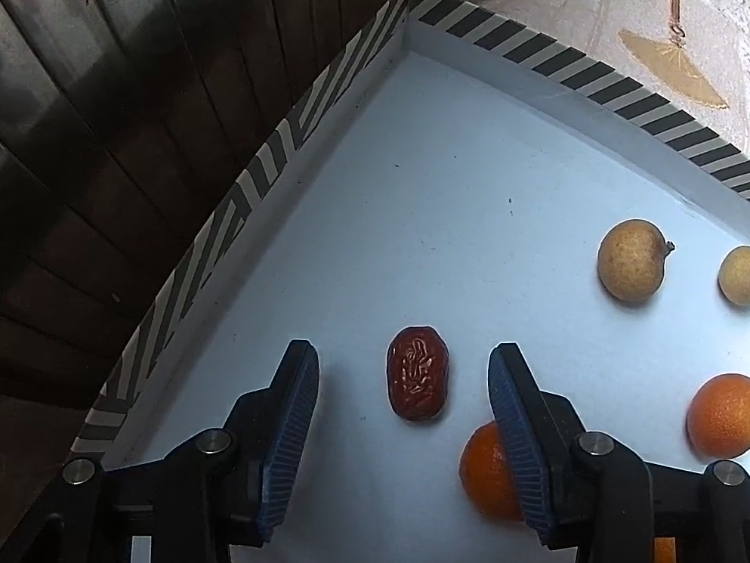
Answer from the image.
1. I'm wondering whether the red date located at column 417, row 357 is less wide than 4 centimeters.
yes
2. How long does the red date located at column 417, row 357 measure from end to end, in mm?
approximately 28 millimeters
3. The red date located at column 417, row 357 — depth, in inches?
approximately 5 inches
